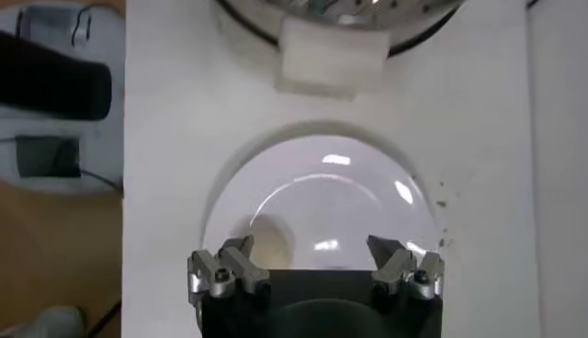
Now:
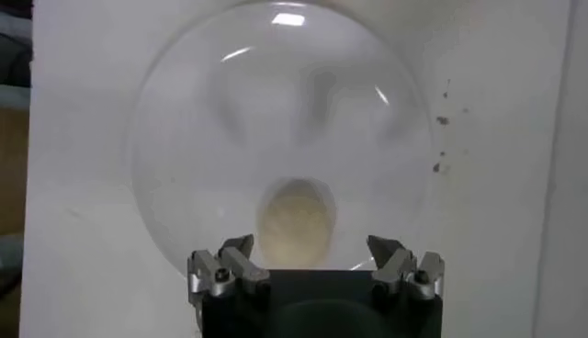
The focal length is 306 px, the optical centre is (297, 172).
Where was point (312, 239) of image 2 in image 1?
hidden
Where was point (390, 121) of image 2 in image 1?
[400, 212]
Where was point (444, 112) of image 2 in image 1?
[442, 197]
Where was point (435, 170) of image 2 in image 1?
[441, 244]
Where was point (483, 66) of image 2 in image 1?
[468, 157]
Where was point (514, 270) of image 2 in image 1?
[519, 321]
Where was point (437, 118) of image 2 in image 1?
[437, 203]
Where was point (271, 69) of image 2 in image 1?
[303, 183]
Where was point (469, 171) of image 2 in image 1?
[469, 242]
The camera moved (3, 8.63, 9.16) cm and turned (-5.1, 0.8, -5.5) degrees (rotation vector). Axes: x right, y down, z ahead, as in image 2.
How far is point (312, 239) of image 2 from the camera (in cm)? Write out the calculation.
In image 1: hidden, so can't triangulate
Estimated depth ≈ 33.7 cm
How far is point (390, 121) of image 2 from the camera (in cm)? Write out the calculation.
In image 1: (400, 212)
Lens distortion: small
With the camera's turn undone = (400, 212) rotated by (5.1, -0.8, 5.5) degrees = (391, 194)
Disparity in y = 194 − 121 = 73 px
Pixels from centre = 194 − 172 = 22 px
Depth = (focal length × move down − pixels from centre × move ahead) / disparity = (306 × 8.63 − 22 × 9.16) / 73 = (2640.78 − 201.52) / 73 = 2439.26 / 73 = 33.4 cm
